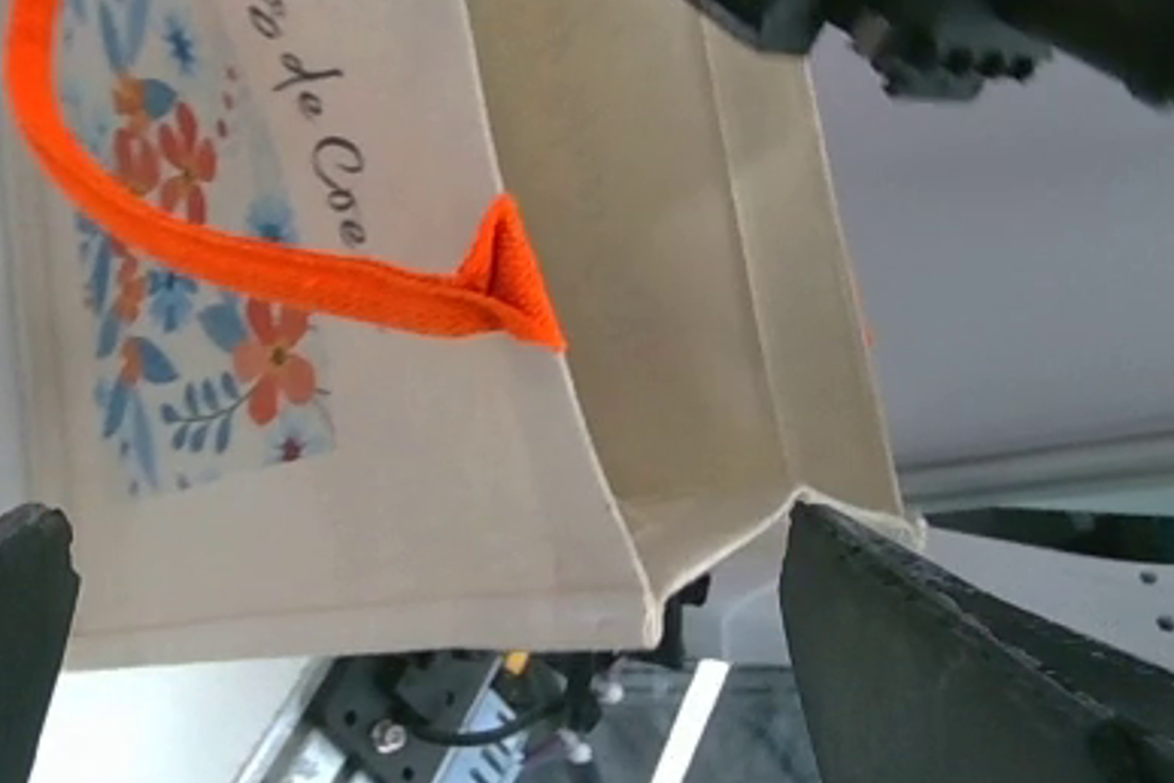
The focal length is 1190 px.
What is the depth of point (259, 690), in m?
0.484
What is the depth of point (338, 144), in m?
0.304
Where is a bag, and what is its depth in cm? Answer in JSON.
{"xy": [317, 13], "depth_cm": 30.4}
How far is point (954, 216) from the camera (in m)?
0.651
